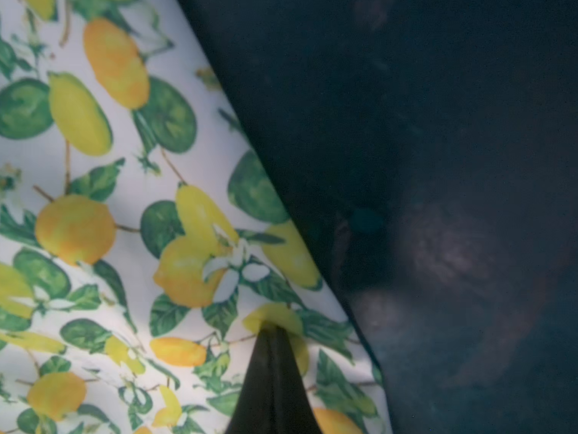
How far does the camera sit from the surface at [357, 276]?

8.3 cm.

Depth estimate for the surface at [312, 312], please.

8.7 cm.

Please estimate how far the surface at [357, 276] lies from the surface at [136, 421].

12.1 cm.

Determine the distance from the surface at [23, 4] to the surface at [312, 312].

11.3 cm.

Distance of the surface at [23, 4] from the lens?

5.5 cm.

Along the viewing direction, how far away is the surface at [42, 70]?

6.1 cm.

